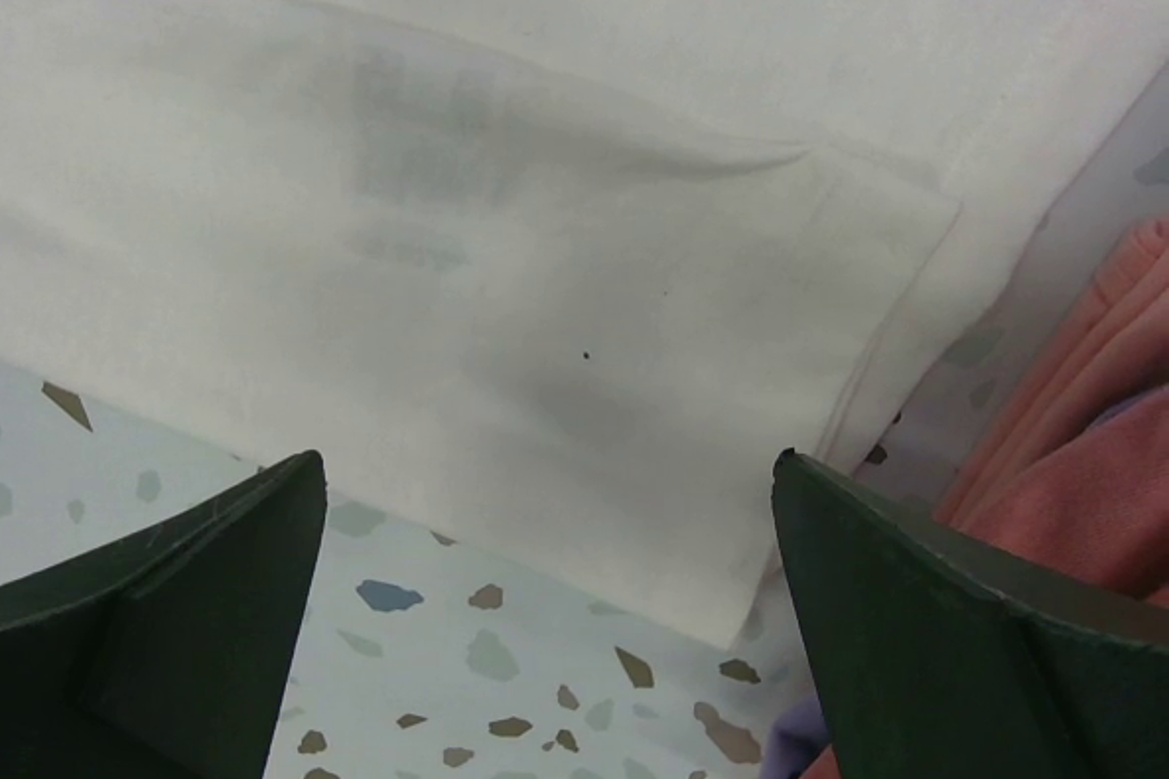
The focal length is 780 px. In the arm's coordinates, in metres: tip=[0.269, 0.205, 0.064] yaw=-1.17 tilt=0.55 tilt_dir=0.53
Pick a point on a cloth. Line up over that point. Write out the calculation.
Cloth: pixel (273, 219)
Spot straight below the gripper: (565, 380)
Offset right in the picture ≈ -0.072 m
Offset up in the picture ≈ 0.040 m
Picture right, in the arm's axes = (cos(yaw), sin(yaw)) = (cos(-1.17), sin(-1.17)) = (0.390, -0.921)
Picture up, in the arm's axes = (-sin(yaw), cos(yaw)) = (0.921, 0.390)
Move = offset right × picture right + offset up × picture up = -0.072 × (0.390, -0.921) + 0.040 × (0.921, 0.390) = (0.009, 0.082) m
Target = tip + move = (0.269, 0.205) + (0.009, 0.082) = (0.278, 0.287) m
Distance to move = √(0.009² + 0.082²) = 0.082 m
Already lined up (within 0.02 m)? 0.082 ≥ 0.02, so no
